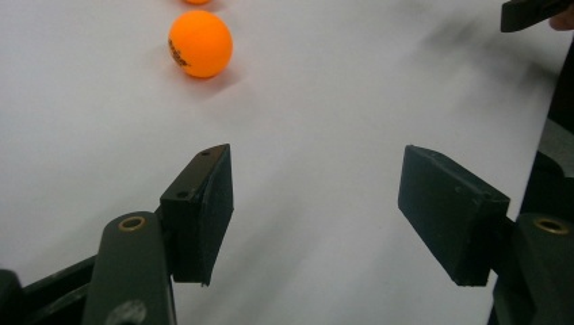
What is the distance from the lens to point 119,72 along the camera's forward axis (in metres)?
0.19

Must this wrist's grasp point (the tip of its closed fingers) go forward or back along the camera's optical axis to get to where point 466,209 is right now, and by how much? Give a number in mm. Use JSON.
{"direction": "back", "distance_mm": 40}

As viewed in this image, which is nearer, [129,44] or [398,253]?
[398,253]

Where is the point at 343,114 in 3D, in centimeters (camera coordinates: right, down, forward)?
(4.0, -3.5, 21.1)

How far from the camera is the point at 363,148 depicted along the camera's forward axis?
19.8 centimetres

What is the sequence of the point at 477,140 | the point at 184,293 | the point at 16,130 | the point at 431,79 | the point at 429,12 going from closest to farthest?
the point at 184,293 → the point at 16,130 → the point at 477,140 → the point at 431,79 → the point at 429,12

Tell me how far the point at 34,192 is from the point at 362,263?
16.5cm

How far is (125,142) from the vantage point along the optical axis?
16.3 cm

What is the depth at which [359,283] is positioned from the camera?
0.486ft

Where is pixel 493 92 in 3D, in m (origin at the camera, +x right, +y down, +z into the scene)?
(0.189, -0.064, 0.267)

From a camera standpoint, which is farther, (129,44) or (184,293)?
(129,44)

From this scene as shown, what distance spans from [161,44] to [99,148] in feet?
0.31

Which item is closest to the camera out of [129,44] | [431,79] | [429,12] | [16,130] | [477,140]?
[16,130]

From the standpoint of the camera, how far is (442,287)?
156 millimetres

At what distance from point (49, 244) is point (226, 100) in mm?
121

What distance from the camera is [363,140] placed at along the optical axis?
202 millimetres

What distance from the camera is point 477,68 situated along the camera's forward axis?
0.28 m

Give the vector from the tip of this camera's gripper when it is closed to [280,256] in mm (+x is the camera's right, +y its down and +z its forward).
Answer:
(-13, 45, 35)

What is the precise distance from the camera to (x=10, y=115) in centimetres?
15.7

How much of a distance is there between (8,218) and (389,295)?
7.18 inches

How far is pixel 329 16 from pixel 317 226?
0.21 m

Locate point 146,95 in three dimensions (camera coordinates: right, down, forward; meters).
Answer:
(-0.088, -0.042, 0.183)

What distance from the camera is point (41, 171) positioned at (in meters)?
0.14

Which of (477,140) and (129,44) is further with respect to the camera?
(477,140)

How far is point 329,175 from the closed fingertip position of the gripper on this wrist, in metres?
0.07

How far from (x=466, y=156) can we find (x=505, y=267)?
6.72 inches

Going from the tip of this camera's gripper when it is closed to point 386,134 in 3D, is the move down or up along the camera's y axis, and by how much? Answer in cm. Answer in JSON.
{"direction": "up", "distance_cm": 2.2}
